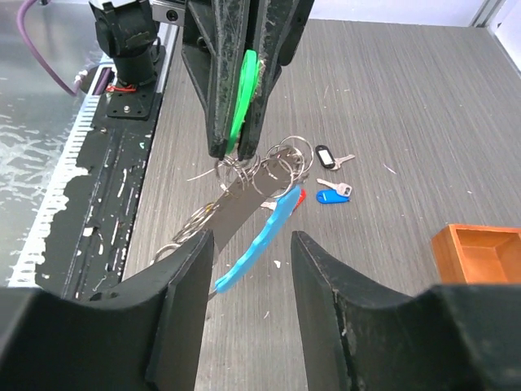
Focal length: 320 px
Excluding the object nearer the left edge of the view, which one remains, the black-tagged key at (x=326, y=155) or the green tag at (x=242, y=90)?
The black-tagged key.

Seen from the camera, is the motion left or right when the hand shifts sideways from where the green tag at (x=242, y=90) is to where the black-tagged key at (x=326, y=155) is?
Right.

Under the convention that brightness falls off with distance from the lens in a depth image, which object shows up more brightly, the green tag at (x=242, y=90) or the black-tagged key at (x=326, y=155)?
The green tag.

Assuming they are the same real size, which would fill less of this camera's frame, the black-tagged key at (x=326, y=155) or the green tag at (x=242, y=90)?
The black-tagged key.

